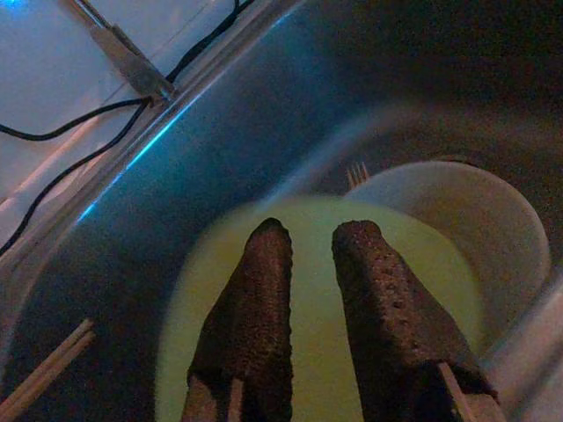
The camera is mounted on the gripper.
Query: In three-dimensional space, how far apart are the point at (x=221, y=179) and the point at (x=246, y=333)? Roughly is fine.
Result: My estimate is 35 cm.
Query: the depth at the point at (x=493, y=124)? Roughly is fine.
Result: The camera is 34 cm from the point at (x=493, y=124).
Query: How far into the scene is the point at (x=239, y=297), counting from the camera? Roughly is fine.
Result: It's about 7 cm away.
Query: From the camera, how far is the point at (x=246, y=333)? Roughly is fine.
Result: Around 6 cm.
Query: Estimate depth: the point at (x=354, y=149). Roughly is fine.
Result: Around 44 cm.
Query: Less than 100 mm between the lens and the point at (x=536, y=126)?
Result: no
